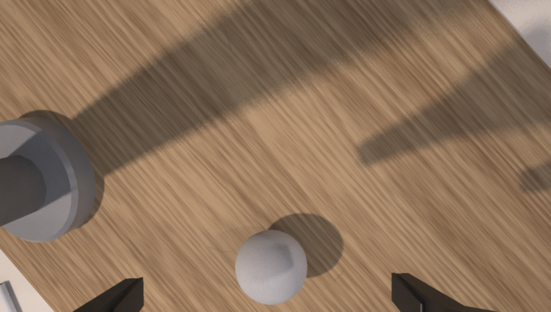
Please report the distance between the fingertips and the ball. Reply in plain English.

approx 6.4 centimetres

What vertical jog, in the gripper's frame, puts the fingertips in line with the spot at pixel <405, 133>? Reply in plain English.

Offset is 6.1 centimetres up.

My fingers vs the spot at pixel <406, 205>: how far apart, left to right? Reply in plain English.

About 8.0 centimetres right, I think.

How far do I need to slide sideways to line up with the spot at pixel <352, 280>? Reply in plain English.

From here, 5.3 centimetres right.

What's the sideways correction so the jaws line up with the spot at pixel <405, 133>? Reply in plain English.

7.6 centimetres right, roughly.

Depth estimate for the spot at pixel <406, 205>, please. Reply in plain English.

23.2 centimetres, roughly.

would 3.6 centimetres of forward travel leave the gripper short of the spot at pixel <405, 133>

yep

